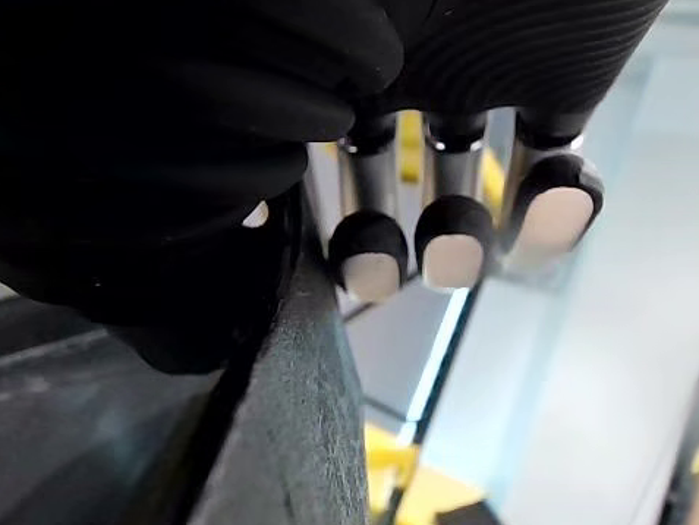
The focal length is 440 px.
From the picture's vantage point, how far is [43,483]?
133 mm

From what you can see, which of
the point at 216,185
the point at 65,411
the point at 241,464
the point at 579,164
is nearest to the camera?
the point at 241,464

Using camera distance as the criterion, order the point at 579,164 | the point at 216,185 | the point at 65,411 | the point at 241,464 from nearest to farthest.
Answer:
the point at 241,464 < the point at 216,185 < the point at 579,164 < the point at 65,411

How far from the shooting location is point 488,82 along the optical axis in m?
0.086

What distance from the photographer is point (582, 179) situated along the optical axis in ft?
0.342

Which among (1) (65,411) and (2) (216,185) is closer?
(2) (216,185)

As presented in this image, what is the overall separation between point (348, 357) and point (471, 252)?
0.046 m

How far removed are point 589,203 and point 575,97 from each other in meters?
0.031

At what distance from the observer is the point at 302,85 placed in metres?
0.065

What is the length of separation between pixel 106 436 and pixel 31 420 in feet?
0.087

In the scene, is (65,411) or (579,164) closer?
(579,164)

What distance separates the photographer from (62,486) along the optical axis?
0.131 meters

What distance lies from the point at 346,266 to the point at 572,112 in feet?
0.210

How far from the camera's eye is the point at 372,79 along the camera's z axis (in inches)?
2.85

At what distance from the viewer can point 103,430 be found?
0.472ft

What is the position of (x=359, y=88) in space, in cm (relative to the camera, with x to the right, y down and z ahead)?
(0.2, -2.8, 7.4)

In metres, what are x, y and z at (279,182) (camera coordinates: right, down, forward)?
(-0.012, -0.013, 0.076)

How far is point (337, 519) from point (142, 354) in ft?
0.191

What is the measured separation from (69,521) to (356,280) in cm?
10.2

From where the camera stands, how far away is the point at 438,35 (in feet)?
0.244

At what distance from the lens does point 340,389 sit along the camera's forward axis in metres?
0.090

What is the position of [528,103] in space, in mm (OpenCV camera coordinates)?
(37, -33, 91)
